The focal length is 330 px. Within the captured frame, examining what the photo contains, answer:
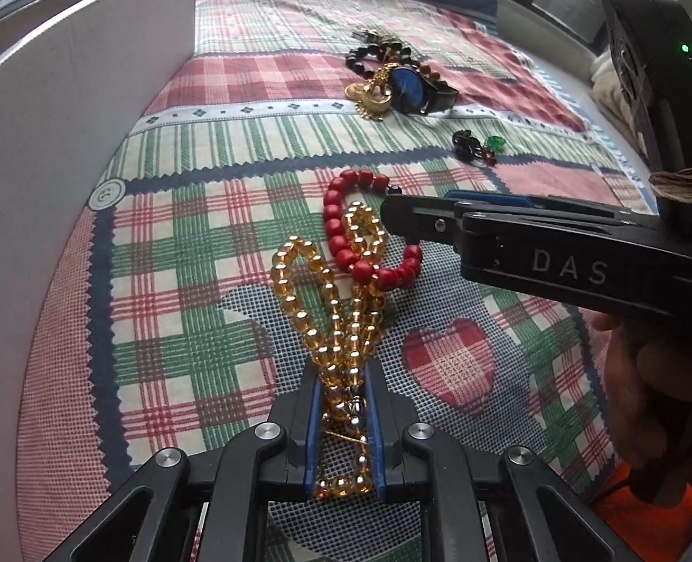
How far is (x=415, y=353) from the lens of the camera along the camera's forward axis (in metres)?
0.135

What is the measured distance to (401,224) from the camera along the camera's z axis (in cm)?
13.9

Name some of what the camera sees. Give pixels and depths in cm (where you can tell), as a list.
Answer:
- white box (26,174)
- amber beads (327,306): 13.5 cm
- watch (419,89): 20.9 cm
- gold chain (374,95)
- bed (174,306): 12.2 cm
- green charm (496,143): 23.9 cm

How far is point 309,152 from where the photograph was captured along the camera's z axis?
0.597ft

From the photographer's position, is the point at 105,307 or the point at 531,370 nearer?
the point at 105,307

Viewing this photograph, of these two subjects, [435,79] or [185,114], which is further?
[435,79]

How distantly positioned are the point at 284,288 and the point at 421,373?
0.066 meters

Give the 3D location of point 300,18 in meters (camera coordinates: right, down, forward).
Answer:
(-0.056, -0.332, 0.310)

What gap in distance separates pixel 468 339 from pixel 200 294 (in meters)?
0.122

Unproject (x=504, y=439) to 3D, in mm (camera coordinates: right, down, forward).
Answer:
(73, 72, 124)

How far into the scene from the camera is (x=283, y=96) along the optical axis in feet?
0.684

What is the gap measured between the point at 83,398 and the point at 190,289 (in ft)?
0.220

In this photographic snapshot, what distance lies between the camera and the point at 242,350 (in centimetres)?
12.0

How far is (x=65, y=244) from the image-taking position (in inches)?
4.61

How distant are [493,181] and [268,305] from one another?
0.579 ft

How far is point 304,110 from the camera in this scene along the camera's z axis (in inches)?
8.01

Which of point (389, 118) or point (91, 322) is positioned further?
point (389, 118)

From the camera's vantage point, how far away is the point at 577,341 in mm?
159
